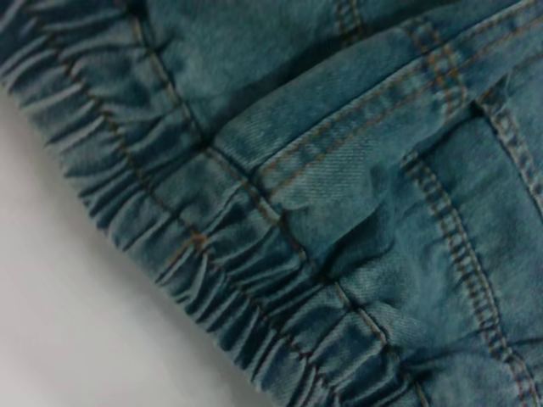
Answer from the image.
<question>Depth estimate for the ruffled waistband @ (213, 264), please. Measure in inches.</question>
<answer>6.6</answer>
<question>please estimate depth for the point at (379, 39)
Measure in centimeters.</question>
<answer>18.4</answer>
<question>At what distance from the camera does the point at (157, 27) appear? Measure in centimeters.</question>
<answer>16.0</answer>
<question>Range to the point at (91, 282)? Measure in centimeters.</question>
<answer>16.9</answer>
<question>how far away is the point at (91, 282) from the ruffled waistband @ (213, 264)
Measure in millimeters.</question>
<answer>40</answer>
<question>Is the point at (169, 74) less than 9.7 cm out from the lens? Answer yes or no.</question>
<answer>no</answer>
